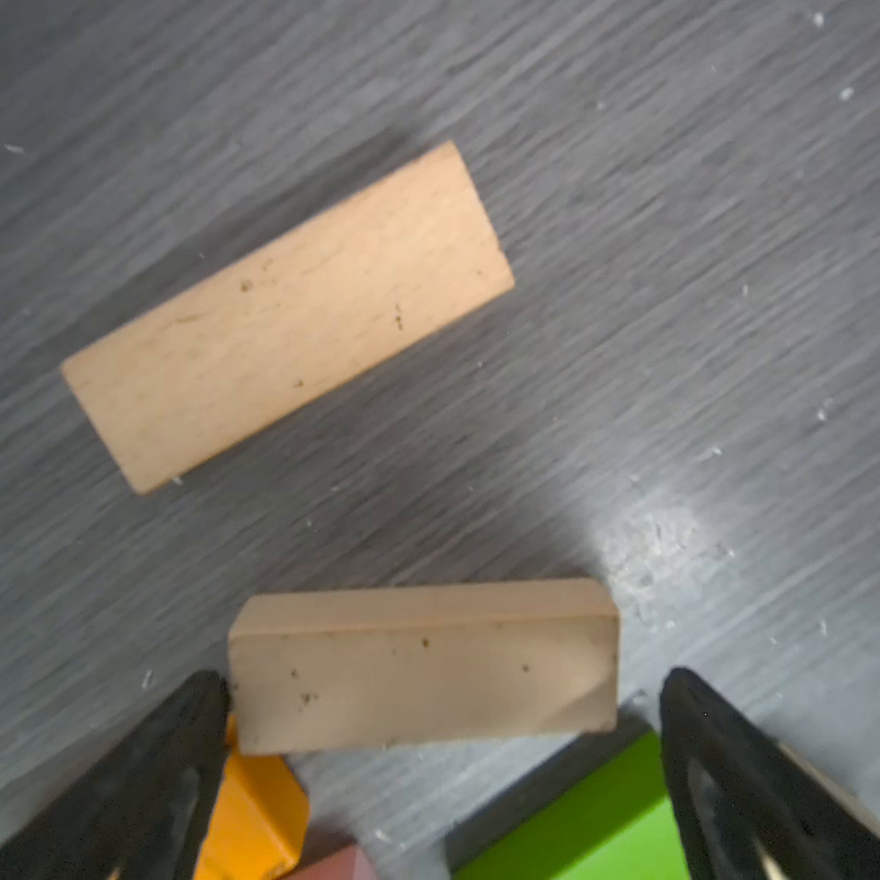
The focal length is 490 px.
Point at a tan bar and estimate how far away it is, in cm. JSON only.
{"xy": [393, 264], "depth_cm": 8.3}
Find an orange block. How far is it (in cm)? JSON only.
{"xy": [251, 848], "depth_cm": 9.7}
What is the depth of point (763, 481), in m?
0.108
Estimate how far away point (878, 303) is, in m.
0.104
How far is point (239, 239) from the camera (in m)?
0.094
